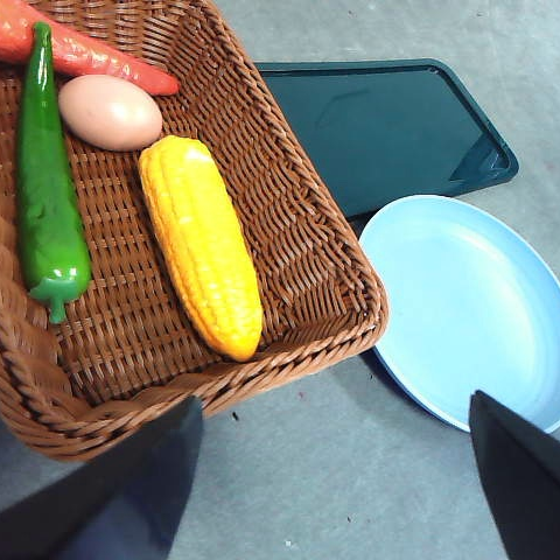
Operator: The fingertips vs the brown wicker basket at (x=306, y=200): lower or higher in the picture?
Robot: Lower
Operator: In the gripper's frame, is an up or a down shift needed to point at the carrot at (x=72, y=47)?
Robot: Up
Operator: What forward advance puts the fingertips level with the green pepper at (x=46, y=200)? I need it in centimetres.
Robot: 17.1 centimetres
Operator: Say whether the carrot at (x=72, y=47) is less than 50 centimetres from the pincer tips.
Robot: Yep
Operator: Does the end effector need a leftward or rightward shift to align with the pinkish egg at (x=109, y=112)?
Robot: Left
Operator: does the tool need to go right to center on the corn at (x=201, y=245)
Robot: Nope
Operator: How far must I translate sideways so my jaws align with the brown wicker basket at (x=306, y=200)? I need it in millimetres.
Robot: Left by 21 millimetres
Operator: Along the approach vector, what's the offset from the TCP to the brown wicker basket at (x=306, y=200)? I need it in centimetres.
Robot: 22.7 centimetres
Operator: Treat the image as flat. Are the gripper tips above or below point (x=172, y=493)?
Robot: Above
